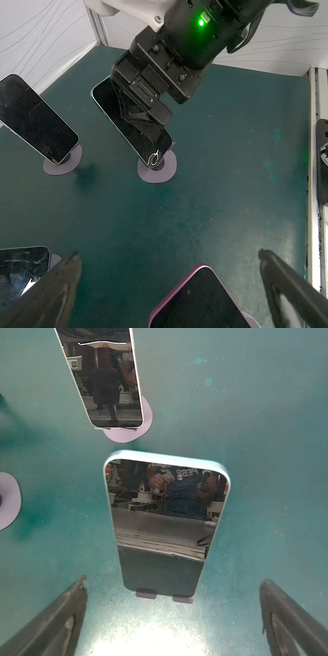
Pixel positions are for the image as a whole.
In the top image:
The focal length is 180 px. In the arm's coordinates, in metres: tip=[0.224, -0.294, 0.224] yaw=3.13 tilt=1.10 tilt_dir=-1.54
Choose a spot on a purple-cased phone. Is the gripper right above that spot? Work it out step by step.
Purple-cased phone: pixel (197, 301)
Spot straight below the gripper: (179, 288)
Offset right in the picture ≈ 0.017 m
Offset up in the picture ≈ -0.014 m
Picture right, in the arm's axes = (cos(yaw), sin(yaw)) = (cos(3.13), sin(3.13)) = (-1.000, 0.012)
Picture up, in the arm's axes = (-sin(yaw), cos(yaw)) = (-0.012, -1.000)
Move = offset right * picture right + offset up * picture up = 0.017 * (-1.000, 0.012) + (-0.014) * (-0.012, -1.000) = (-0.017, 0.014) m
Goal = tip + move = (0.224, -0.294) + (-0.017, 0.014) = (0.207, -0.280) m
Length of the move = sqrt((-0.017)^2 + 0.014^2) = 0.022 m
Lined up (within 0.02 m)? 0.022 >= 0.02, so no
